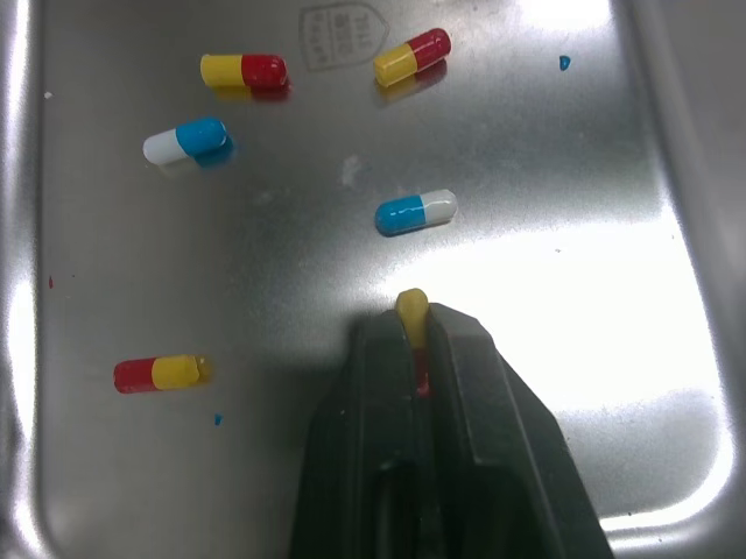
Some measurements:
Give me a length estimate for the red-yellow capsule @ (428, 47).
2.0 cm
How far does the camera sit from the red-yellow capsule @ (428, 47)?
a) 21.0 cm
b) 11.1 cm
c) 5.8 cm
b
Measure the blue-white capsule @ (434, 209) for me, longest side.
1.9 cm
